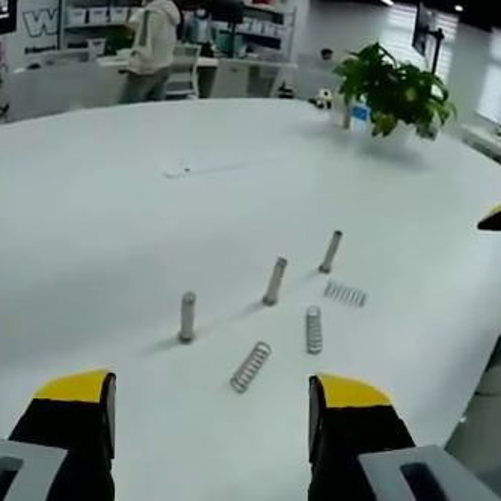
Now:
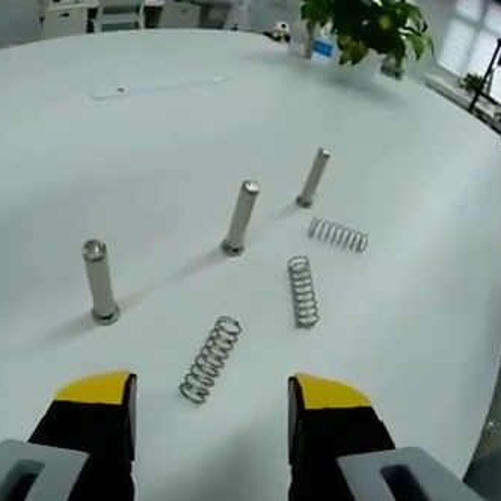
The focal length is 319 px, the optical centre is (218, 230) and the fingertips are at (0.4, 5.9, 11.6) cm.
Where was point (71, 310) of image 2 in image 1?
[158, 334]
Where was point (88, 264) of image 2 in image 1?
[183, 305]
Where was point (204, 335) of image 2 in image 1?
[247, 353]
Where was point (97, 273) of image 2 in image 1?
[188, 311]
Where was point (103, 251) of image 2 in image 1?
[194, 298]
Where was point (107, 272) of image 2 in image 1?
[193, 311]
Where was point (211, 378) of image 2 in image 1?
[249, 379]
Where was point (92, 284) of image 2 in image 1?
[183, 317]
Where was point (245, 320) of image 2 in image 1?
[273, 346]
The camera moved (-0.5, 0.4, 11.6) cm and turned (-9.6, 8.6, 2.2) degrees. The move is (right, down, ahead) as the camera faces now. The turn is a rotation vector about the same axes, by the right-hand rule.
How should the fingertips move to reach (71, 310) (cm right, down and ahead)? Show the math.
Same point in image 1: (158, 334)
Lens distortion: too large to triangulate
Estimated depth: about 17.6 cm
Right of the camera: about -8.9 cm
Down from the camera: about 4.8 cm
Offset = (right, down, depth) - fingertips = (-8.9, 4.8, 17.6) - (0.4, 5.9, 11.6) = (-9.3, -1.1, 6.0) cm
Between the fingers? no
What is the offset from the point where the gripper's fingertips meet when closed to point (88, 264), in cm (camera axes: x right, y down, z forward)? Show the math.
Same point in image 1: (183, 305)
Lens distortion: too large to triangulate
Estimated depth: about 14.1 cm
Right of the camera: about -6.1 cm
Down from the camera: about 1.6 cm
Offset = (right, down, depth) - fingertips = (-6.1, 1.6, 14.1) - (0.4, 5.9, 11.6) = (-6.5, -4.3, 2.5) cm
Between the fingers? no
